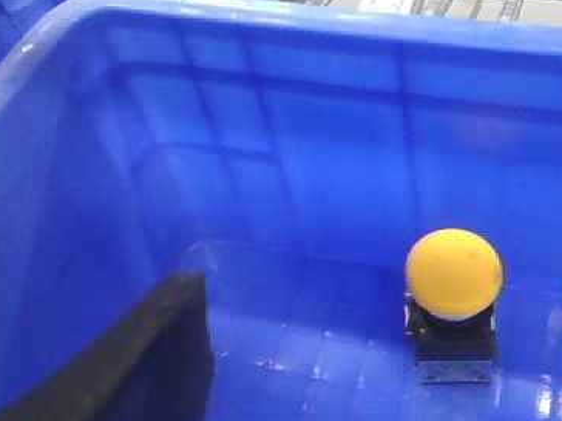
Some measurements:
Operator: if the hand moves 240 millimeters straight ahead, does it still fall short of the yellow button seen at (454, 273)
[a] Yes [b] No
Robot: b
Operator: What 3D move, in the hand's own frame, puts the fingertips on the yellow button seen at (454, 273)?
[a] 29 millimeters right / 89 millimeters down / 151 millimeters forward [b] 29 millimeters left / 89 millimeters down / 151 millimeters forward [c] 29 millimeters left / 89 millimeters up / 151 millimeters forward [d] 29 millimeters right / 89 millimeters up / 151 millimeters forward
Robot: a
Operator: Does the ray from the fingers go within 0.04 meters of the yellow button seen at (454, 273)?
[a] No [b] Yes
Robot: a
